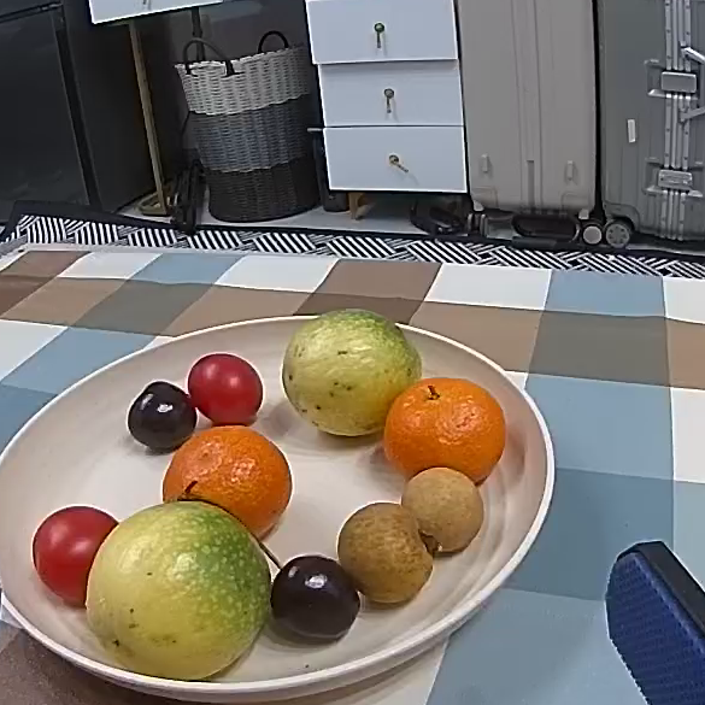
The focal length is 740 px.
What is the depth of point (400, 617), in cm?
20.5
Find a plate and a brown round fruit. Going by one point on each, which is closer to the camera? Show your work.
Plate: pixel (77, 454), depth ≈ 28.8 cm
Brown round fruit: pixel (379, 546), depth ≈ 20.4 cm
Comparison: 20.4 < 28.8
Closer: brown round fruit
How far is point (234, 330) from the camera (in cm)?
33.0
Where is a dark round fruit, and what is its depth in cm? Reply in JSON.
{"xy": [312, 595], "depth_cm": 19.2}
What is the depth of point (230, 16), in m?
2.10
